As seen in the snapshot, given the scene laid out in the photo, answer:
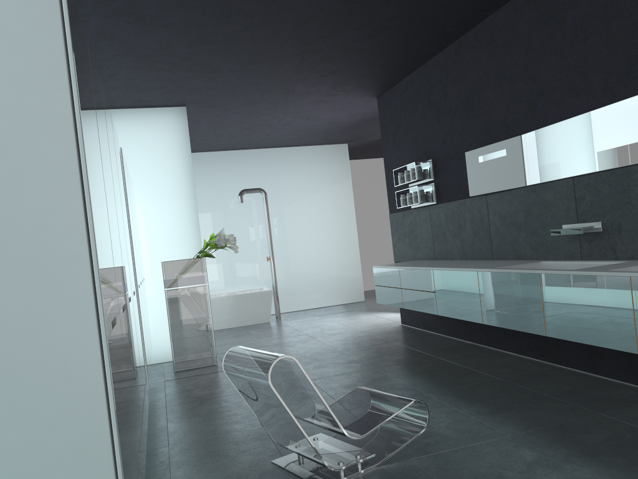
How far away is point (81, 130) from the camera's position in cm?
189

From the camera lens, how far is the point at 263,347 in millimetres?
8580

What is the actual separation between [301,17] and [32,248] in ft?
14.6

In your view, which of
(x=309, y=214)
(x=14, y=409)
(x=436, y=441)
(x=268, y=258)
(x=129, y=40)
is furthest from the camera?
(x=309, y=214)

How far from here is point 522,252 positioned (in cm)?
596

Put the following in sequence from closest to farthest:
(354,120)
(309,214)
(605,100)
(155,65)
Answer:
(605,100), (155,65), (354,120), (309,214)

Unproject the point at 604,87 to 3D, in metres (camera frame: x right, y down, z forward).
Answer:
(2.43, -1.39, 4.69)

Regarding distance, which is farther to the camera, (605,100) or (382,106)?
(382,106)

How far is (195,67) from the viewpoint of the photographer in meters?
6.69

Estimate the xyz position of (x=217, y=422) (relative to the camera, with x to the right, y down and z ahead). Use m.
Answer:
(-0.93, 1.55, 5.02)

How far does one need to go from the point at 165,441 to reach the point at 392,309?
7216mm

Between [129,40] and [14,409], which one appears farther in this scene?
[129,40]

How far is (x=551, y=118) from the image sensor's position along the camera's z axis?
535 cm

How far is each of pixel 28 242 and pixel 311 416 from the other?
7.96 feet

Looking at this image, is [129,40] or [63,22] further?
[129,40]

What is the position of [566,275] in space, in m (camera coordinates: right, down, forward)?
(1.94, 0.19, 4.33)

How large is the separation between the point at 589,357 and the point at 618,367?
336mm

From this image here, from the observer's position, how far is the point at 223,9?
5.18m

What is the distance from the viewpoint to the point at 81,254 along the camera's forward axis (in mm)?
1885

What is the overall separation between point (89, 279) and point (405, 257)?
7209 millimetres

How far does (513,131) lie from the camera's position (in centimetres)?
591

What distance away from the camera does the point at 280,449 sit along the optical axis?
4172 mm

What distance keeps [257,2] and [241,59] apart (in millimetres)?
1525
